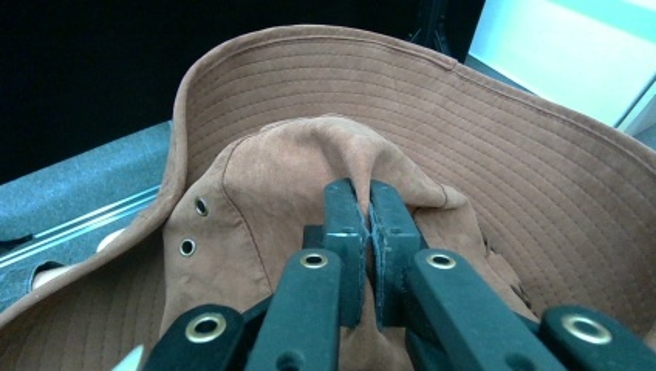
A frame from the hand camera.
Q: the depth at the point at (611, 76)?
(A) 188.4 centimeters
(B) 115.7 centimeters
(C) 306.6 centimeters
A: B
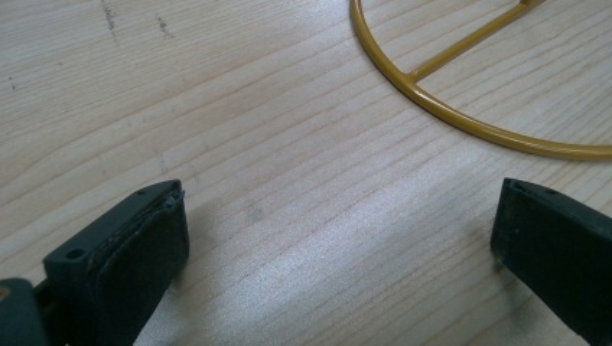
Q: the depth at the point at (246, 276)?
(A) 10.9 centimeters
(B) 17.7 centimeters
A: A
